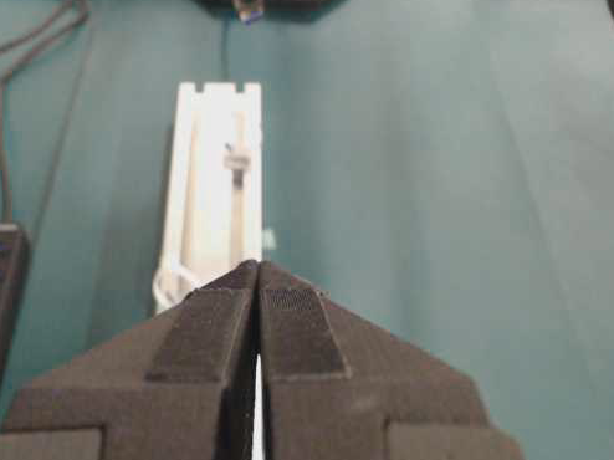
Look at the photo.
**Could you estimate how far point (15, 233) is from the camera? Reply in plain English.**
It's about 494mm away.

**Not the pixel distance, the real one: how far is point (15, 233) from point (490, 161)? Reply in plain English.**
Looks like 337mm.

**What is the true 3D distance from point (443, 243) to point (146, 143)? Reply in plain English.**
Estimated: 228mm.

**Check if point (139, 49) is closer to camera than point (501, 211). (yes/no)**
no

**camera to point (416, 64) distance pls
Reply in plain English.**
Looks like 668mm.

